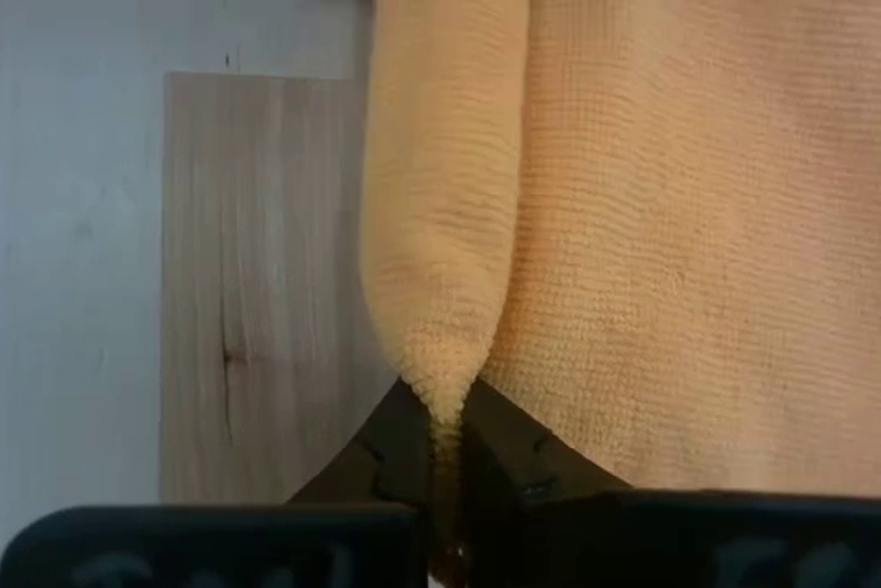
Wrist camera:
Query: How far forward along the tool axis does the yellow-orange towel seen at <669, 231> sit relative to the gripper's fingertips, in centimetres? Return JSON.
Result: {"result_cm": 1.3}
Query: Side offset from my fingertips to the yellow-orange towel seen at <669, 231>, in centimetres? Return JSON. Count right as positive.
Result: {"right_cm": 5.1}
